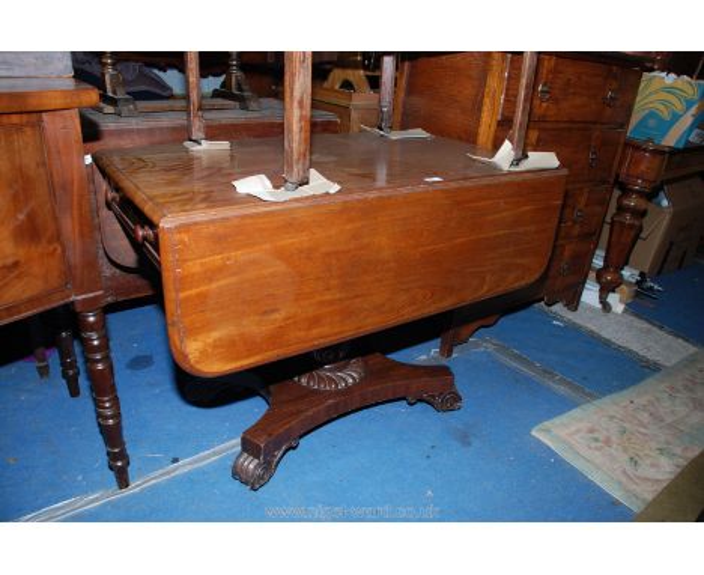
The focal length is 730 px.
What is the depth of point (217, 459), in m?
1.797
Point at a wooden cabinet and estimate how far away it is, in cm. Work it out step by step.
Location: (554, 125)
Opposite edges: (412, 56), (608, 197)
Apparent size = √((608 - 412)² + (197 - 56)²) = 241 px
Actual size ≈ 71.6 cm
Depth = focal length × actual size / apparent size = 730 × 71.6 / 241 = 216.9 cm
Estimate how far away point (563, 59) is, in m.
2.022
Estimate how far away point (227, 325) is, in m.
1.340
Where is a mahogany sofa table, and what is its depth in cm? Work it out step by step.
Location: (328, 261)
Opposite edges: (161, 279), (554, 234)
Apparent size = √((554 - 161)² + (279 - 234)²) = 396 px
Actual size ≈ 80.6 cm
Depth = focal length × actual size / apparent size = 730 × 80.6 / 396 = 148.6 cm
